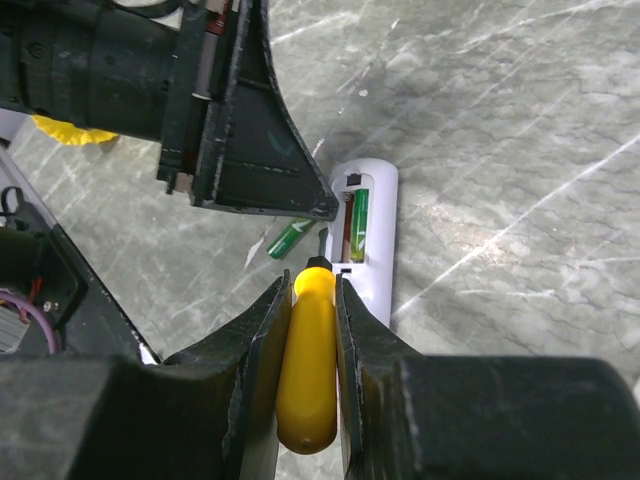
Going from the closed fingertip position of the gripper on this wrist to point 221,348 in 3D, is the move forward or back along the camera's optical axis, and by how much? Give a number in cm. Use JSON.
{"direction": "back", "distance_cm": 6.7}

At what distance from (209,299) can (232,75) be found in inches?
7.22

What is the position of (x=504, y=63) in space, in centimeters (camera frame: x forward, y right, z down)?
(23.4, 10.6, -10.5)

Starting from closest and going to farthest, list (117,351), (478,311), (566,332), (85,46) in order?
(85,46) → (566,332) → (478,311) → (117,351)

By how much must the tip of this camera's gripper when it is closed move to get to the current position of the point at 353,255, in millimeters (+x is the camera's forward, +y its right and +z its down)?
(80, 20, -8)

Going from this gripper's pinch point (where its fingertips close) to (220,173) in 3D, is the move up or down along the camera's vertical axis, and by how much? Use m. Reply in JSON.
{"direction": "up", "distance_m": 0.049}

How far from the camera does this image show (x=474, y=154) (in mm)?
229

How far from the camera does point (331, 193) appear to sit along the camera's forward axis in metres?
0.225

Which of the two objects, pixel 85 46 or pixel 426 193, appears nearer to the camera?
pixel 85 46

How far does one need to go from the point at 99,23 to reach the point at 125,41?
0.011 m

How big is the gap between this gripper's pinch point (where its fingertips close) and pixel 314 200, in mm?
83

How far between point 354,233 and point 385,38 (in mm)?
152

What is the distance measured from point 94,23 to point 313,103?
164 mm

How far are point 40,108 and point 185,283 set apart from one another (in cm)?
17.4

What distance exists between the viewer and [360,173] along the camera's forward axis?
24.5 centimetres

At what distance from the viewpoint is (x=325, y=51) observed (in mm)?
308

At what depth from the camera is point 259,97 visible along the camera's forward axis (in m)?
0.189

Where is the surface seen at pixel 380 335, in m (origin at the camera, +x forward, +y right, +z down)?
(0.090, 0.012, 0.022)

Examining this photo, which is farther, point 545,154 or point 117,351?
point 117,351

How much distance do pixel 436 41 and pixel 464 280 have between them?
6.36 inches

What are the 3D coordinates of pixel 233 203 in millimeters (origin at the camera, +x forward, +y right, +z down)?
(200, -48, -17)

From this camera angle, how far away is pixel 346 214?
240 millimetres

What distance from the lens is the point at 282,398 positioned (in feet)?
0.319

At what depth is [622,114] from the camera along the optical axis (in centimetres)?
19.7

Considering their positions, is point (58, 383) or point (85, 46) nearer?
point (58, 383)

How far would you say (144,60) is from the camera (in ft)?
0.553

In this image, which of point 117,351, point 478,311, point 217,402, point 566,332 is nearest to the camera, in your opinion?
point 217,402
